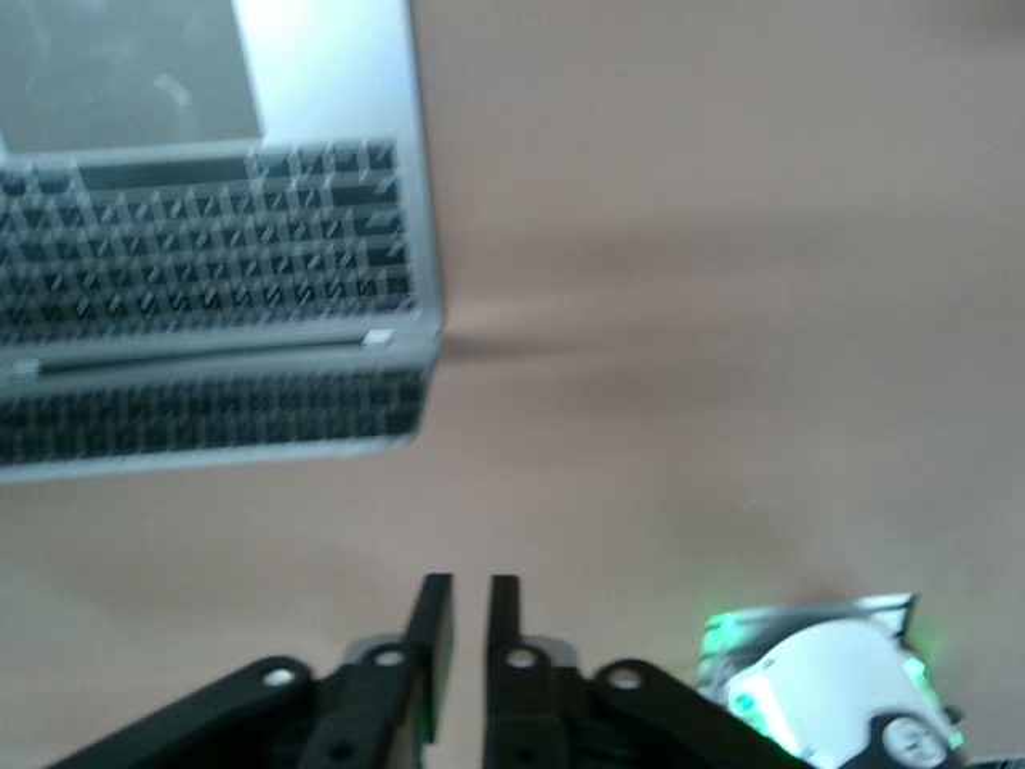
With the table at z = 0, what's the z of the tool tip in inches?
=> 10.3 in
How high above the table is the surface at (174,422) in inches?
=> 1.4 in
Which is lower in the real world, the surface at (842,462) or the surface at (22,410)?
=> the surface at (842,462)
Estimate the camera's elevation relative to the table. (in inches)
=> 15.1 in
